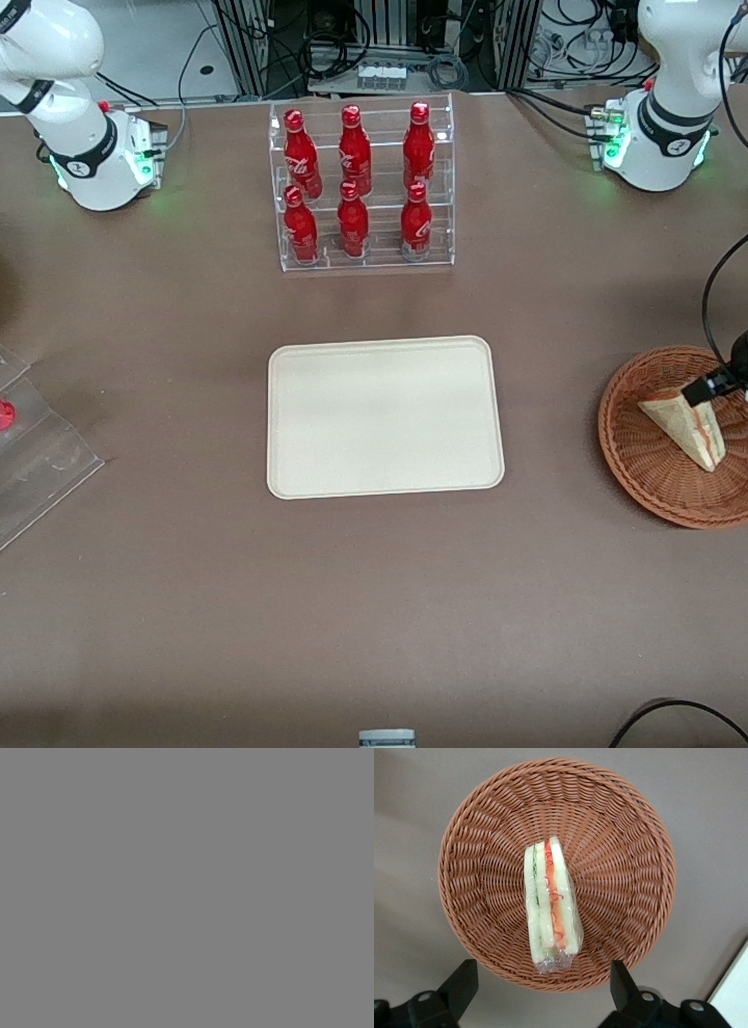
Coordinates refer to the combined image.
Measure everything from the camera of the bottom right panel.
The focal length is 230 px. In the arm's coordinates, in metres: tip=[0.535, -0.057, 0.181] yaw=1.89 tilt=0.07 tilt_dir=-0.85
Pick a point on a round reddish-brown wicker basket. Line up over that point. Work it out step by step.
Round reddish-brown wicker basket: pixel (625, 864)
Spot straight below the gripper: (553, 932)
Gap right in the image ≈ 0.088 m
Gap up in the image ≈ 0.057 m
Image right, in the arm's axes = (cos(yaw), sin(yaw)) = (cos(1.89), sin(1.89)) = (-0.314, 0.949)
Image up, in the arm's axes = (-sin(yaw), cos(yaw)) = (-0.949, -0.314)
Move = gap right × image right + gap up × image up = 0.088 × (-0.314, 0.949) + 0.057 × (-0.949, -0.314) = (-0.082, 0.066) m
New position = tip + move = (0.535, -0.057) + (-0.082, 0.066) = (0.453, 0.009) m
Distance to move = √((-0.082)² + 0.066²) = 0.105 m
Lined up already (within 0.02 m)? 0.105 ≥ 0.02, so no
